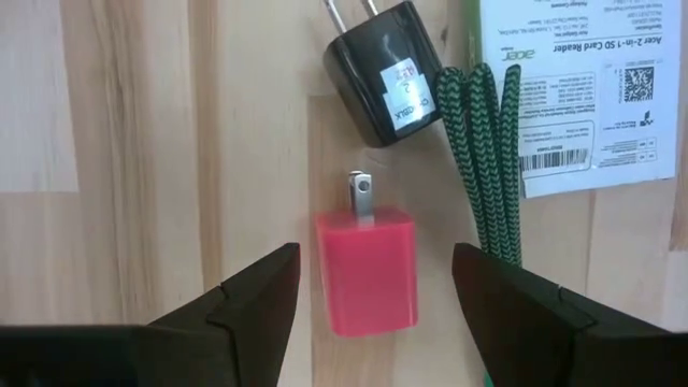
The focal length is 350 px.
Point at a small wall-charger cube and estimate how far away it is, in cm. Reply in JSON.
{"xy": [367, 272], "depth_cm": 11.9}
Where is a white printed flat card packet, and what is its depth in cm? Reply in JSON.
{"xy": [574, 91], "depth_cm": 13.7}
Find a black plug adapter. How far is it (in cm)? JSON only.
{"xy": [384, 70], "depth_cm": 11.0}
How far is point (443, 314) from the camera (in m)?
0.16
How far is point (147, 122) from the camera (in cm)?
13.3
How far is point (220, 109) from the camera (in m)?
0.14
